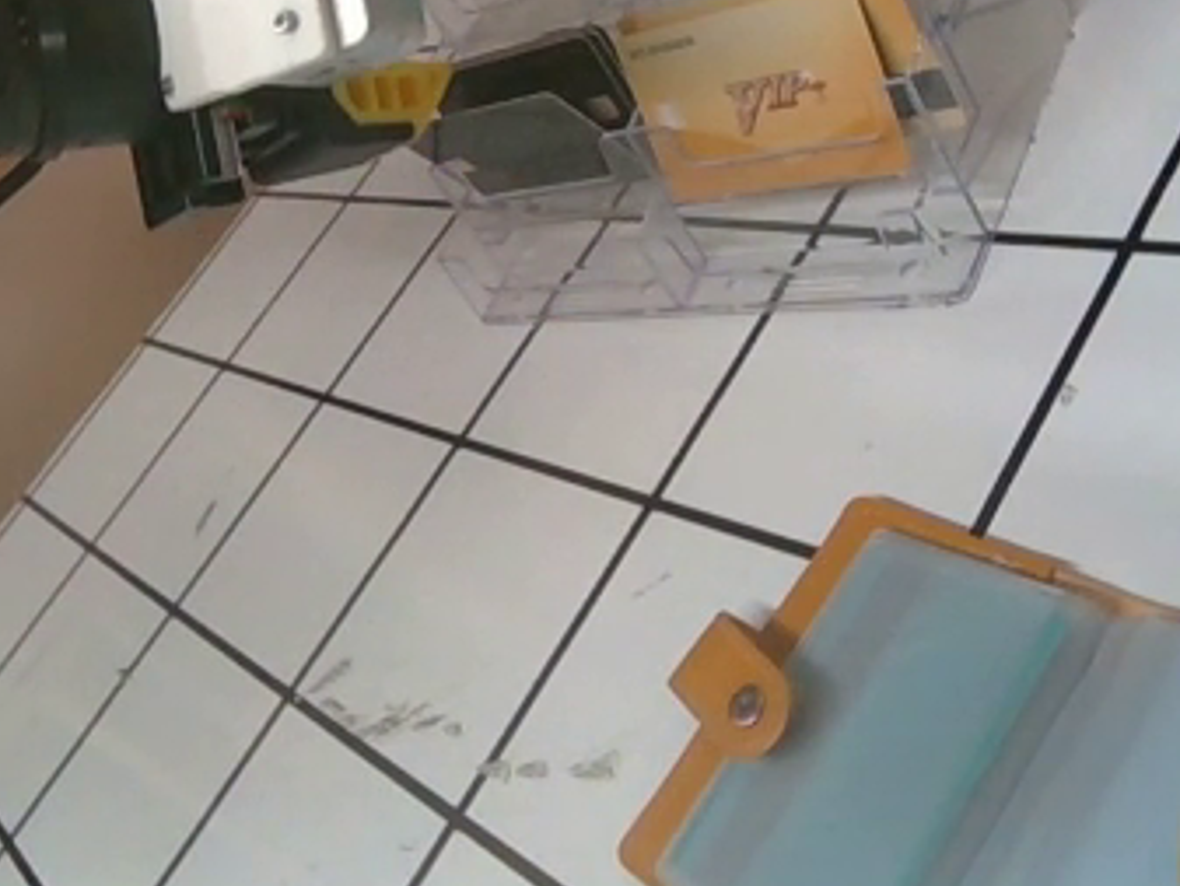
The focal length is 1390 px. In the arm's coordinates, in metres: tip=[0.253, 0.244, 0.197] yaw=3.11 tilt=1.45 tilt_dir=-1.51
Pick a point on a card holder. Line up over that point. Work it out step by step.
Card holder: at (1073, 849)
Going straight down, the gripper lands: below the picture
Offset right in the picture ≈ -0.006 m
Offset up in the picture ≈ 0.088 m
Picture right, in the arm's axes = (cos(yaw), sin(yaw)) = (cos(3.11), sin(3.11)) = (-1.000, 0.032)
Picture up, in the arm's axes = (-sin(yaw), cos(yaw)) = (-0.032, -1.000)
Move = offset right × picture right + offset up × picture up = -0.006 × (-1.000, 0.032) + 0.088 × (-0.032, -1.000) = (0.003, -0.088) m
Goal = tip + move = (0.253, 0.244) + (0.003, -0.088) = (0.256, 0.156) m
Distance to move = √(0.003² + (-0.088)²) = 0.088 m
Lined up to begin with (within 0.02 m)? 0.088 ≥ 0.02, so no
